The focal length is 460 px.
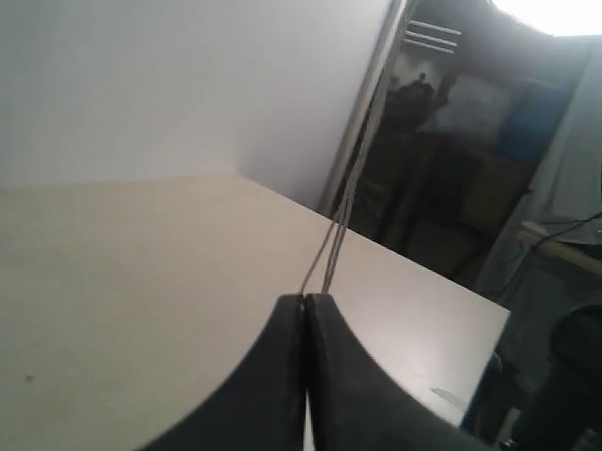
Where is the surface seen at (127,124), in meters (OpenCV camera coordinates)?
(-0.308, -0.143, 0.834)

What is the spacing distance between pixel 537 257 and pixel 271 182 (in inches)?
42.75

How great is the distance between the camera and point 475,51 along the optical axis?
273.5 cm

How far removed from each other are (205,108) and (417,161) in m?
2.146

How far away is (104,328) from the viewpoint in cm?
48.4

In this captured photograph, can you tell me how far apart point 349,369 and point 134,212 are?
2.449 ft

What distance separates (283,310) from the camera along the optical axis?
0.342 ft

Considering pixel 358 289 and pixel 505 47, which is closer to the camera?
pixel 358 289

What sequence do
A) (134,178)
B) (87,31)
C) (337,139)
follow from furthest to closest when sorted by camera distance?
(337,139), (134,178), (87,31)

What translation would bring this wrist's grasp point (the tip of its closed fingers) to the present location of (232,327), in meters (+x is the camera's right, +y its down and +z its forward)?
(-0.080, 0.114, 0.431)

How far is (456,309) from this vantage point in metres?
0.799

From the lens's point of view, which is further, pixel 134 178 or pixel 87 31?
pixel 134 178

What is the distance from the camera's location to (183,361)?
47.2cm

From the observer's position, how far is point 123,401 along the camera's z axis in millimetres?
404

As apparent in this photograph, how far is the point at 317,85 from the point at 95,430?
3.618ft

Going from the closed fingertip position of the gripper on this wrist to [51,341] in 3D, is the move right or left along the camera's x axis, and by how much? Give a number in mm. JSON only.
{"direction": "left", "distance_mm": 238}

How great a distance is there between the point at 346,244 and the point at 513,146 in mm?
1947

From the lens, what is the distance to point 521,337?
80.69 inches

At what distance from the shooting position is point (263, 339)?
0.091 meters

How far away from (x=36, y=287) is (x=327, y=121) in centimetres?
108.2

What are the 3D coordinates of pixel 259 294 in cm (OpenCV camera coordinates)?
(-5.6, 12.5, 64.2)

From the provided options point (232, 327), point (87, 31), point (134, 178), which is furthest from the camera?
point (134, 178)

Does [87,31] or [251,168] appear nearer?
[87,31]

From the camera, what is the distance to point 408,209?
287.7 centimetres

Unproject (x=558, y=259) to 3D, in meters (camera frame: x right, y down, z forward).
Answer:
(0.900, 0.193, 1.625)

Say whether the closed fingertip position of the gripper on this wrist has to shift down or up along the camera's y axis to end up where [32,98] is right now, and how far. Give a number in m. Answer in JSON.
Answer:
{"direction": "up", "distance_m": 0.185}

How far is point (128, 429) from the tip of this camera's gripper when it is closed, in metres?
0.331
